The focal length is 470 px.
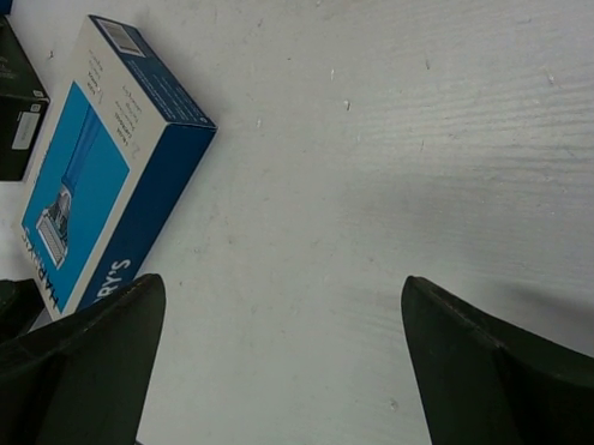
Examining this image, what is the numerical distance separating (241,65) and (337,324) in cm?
14.1

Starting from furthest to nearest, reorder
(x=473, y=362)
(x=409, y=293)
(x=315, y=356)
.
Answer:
1. (x=315, y=356)
2. (x=409, y=293)
3. (x=473, y=362)

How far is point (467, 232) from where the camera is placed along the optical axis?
0.178 meters

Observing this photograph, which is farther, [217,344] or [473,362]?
[217,344]

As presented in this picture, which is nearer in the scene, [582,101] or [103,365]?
[103,365]

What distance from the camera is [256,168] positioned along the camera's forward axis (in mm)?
244

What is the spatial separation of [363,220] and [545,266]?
2.86 inches

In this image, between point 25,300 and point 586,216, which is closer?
point 586,216

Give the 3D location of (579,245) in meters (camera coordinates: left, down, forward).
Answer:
(-0.092, 0.007, 0.155)

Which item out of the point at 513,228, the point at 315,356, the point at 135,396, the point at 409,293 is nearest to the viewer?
the point at 135,396

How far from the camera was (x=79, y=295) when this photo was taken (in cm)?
30.6

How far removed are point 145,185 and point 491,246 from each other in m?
0.180

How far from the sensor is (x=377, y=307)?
0.666 ft

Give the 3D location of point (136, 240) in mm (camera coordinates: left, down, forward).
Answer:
(100, 11, 291)

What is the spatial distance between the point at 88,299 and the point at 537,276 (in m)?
0.266

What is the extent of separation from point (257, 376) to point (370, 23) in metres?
0.181

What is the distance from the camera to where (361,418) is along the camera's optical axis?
211 millimetres

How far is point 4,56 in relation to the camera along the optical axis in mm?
390

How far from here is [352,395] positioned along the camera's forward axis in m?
0.213

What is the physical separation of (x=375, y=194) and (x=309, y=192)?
35 millimetres

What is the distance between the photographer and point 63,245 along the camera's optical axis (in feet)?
1.039

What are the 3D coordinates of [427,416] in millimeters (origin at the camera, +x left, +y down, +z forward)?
(-34, 50, 123)

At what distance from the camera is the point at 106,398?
101mm
